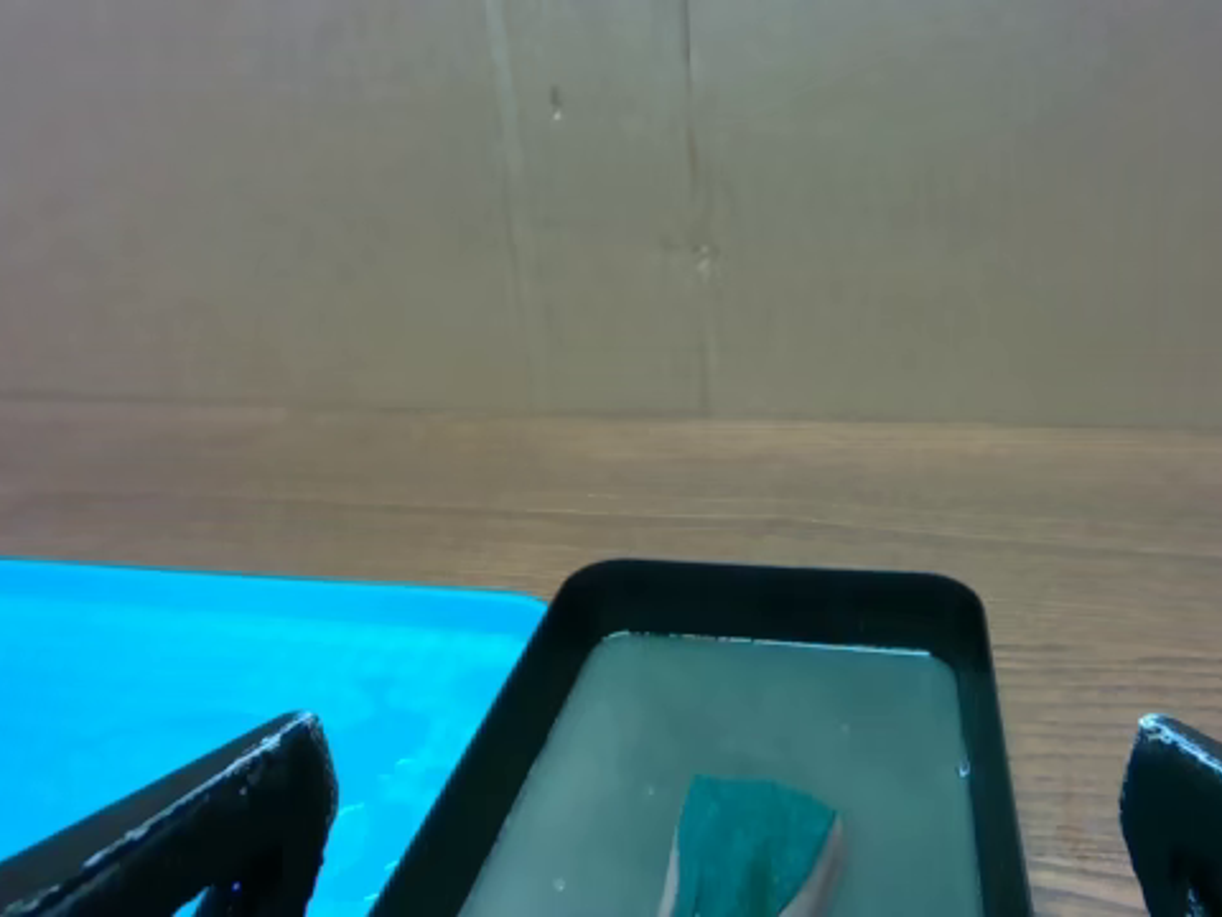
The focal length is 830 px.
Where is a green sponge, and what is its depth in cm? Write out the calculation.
Position in the image: (757, 854)
Endpoints: (675, 846), (841, 846)
Size in the image = 841 - 675 = 166 px
Actual size: about 5.5 cm
Depth = focal length * actual size / size in the image = 830 * 5.5 / 166 = 27.5 cm
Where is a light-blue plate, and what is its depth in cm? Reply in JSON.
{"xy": [100, 671], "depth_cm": 40.5}
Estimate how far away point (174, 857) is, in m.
0.069
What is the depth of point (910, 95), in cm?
53.3
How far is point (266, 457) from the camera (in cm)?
63.4
